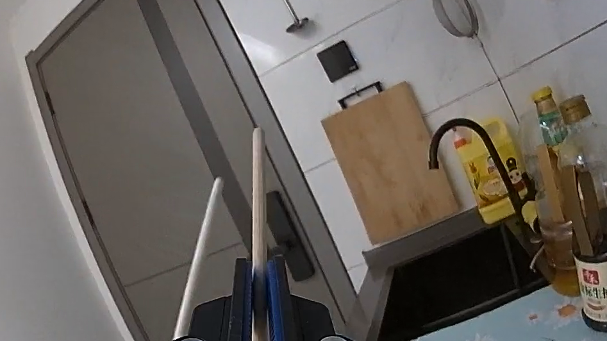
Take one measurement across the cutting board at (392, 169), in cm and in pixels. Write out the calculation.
True size ~ 36.5 cm
Endpoints: (364, 99), (417, 229)
Apparent size = sqrt((417 - 364)**2 + (229 - 99)**2) = 140 px
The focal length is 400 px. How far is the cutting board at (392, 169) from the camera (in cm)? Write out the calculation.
Depth = focal length * true size / apparent size = 400 * 36.5 / 140 = 104.3 cm
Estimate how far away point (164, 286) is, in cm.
137.9
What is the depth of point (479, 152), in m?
0.838
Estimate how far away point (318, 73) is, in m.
1.045
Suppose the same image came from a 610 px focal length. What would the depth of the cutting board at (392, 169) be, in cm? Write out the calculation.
Depth = focal length * true size / apparent size = 610 * 36.5 / 140 = 159.0 cm
